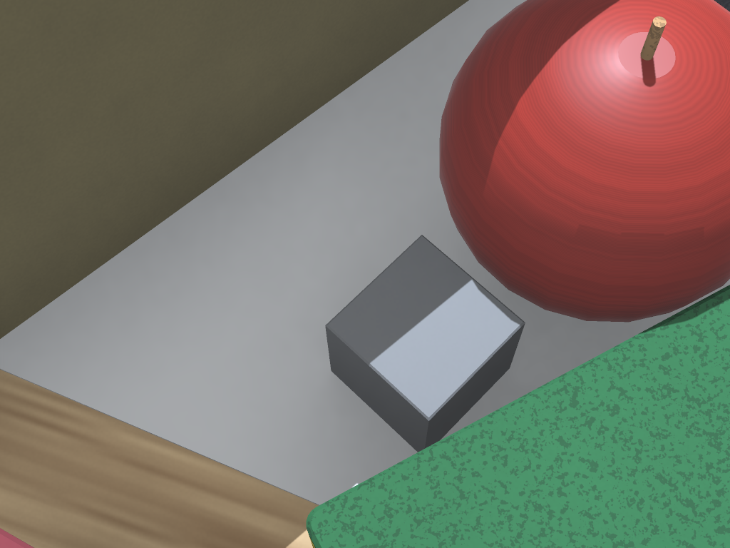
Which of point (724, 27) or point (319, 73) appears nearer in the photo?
point (724, 27)

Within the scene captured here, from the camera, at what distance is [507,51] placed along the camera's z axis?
0.701ft

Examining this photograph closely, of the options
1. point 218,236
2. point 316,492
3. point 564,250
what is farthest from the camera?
point 218,236

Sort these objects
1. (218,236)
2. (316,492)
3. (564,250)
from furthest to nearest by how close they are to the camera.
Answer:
(218,236), (316,492), (564,250)

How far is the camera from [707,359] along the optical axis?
8.35 inches

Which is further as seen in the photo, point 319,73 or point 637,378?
point 319,73

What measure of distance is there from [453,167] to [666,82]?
0.158 ft

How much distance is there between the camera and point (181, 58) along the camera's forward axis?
0.735 ft

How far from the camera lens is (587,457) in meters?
0.204

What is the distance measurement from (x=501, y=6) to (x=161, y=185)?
113 millimetres

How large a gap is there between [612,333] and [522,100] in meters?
0.075

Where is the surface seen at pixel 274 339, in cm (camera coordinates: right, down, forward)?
(-2.2, 1.6, 25.5)

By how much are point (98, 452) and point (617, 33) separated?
150 millimetres

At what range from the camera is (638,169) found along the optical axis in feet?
0.648

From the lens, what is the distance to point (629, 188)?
19.8 centimetres

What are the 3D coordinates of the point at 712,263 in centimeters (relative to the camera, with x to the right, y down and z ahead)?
(7.1, -0.2, 21.0)

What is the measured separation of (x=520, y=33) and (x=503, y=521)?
0.323 feet

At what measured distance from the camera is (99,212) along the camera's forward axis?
0.245 m

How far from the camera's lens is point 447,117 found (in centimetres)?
22.8

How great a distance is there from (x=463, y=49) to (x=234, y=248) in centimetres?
8.7

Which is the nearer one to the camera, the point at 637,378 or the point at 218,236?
the point at 637,378

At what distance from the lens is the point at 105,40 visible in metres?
0.203

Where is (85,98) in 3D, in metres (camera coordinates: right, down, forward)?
(-0.057, -0.036, 0.212)
